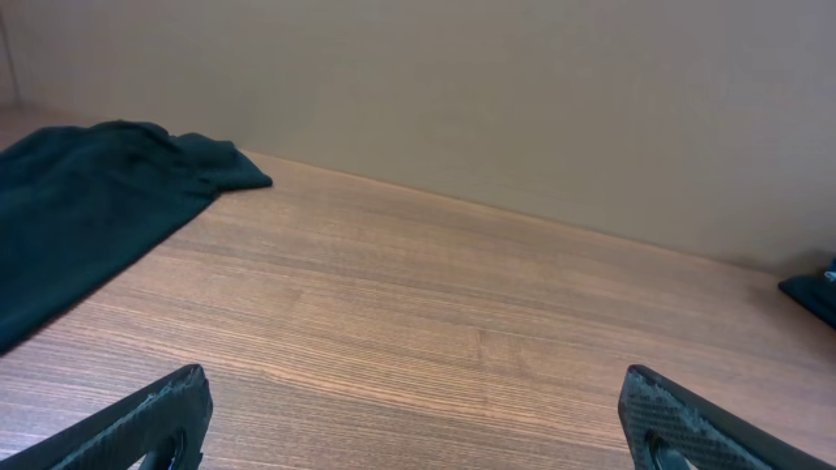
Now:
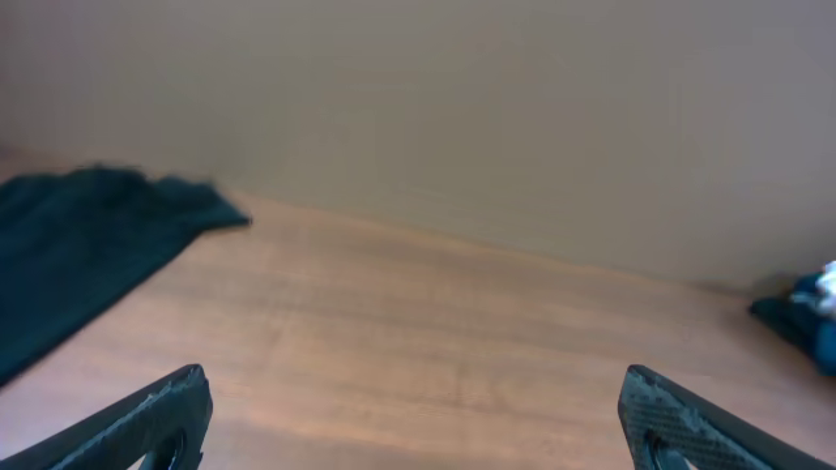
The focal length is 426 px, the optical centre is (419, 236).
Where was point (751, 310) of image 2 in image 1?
[782, 287]
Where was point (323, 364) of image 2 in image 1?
[343, 324]
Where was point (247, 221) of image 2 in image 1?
[269, 179]
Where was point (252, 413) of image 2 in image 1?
[273, 368]
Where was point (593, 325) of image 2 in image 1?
[617, 295]
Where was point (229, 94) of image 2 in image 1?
[248, 50]
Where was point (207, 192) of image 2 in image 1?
[228, 149]
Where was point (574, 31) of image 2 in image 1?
out of view
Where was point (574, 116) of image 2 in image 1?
[606, 78]
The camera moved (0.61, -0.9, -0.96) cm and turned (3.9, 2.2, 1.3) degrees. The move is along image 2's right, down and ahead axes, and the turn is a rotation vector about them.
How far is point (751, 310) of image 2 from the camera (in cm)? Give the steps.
Same point in image 1: (782, 287)
Lens distortion: small
Corrected for the turn = (782, 287) rotated by (-3.9, -2.2, -1.3) degrees = (759, 307)
Parallax in x = 759 - 751 = 8 px, too small to triangulate
Depth: about 65.1 cm
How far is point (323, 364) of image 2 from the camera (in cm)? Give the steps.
Same point in image 1: (343, 324)
Lens distortion: small
Corrected for the turn = (343, 324) rotated by (-3.9, -2.2, -1.3) degrees = (327, 357)
Parallax in y = 357 - 364 = -7 px, too small to triangulate
Depth: about 35.5 cm
